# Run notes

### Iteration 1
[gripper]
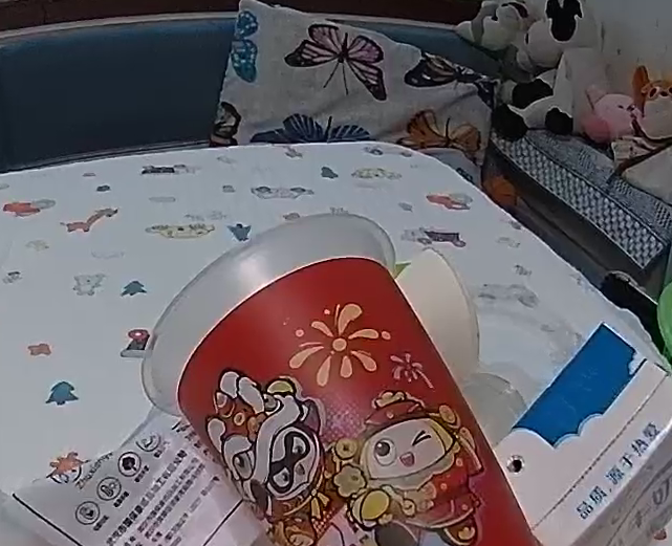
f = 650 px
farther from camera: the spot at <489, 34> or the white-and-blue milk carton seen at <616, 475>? spot at <489, 34>
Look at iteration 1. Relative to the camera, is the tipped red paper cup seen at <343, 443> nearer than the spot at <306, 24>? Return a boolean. true

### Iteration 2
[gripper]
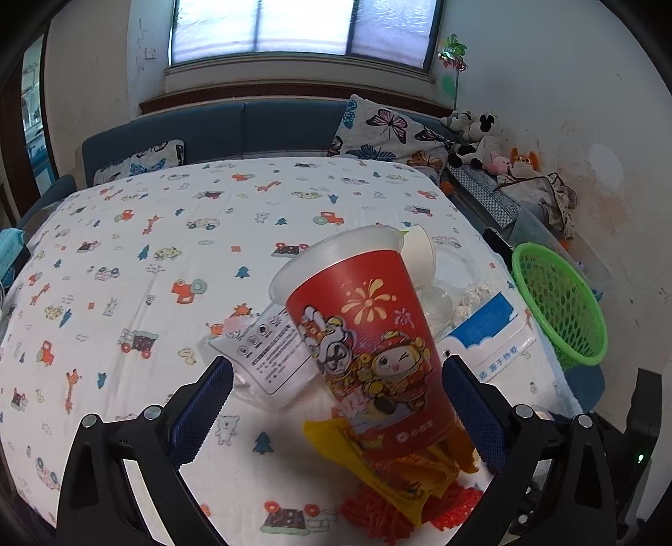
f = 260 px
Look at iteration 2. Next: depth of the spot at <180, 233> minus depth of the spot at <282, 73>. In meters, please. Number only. -1.0
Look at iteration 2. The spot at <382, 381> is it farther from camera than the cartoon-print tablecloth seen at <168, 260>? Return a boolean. false

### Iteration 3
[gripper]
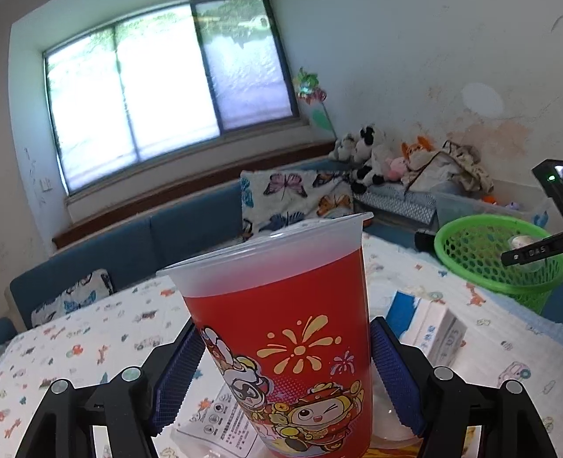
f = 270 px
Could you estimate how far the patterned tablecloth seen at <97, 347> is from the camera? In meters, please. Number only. 0.4
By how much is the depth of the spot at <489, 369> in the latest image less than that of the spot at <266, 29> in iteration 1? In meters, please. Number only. 1.1
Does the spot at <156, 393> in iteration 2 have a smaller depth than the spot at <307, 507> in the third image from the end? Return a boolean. false
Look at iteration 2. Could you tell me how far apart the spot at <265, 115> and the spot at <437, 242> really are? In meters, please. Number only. 1.1
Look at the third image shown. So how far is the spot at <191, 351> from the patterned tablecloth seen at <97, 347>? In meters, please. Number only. 0.4
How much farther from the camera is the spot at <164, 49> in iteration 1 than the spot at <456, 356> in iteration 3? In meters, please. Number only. 1.1
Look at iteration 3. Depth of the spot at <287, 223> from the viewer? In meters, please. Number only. 1.3
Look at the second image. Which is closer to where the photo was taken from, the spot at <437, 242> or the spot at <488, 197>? spot at <437, 242>
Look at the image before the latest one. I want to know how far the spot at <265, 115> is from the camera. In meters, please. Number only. 1.0
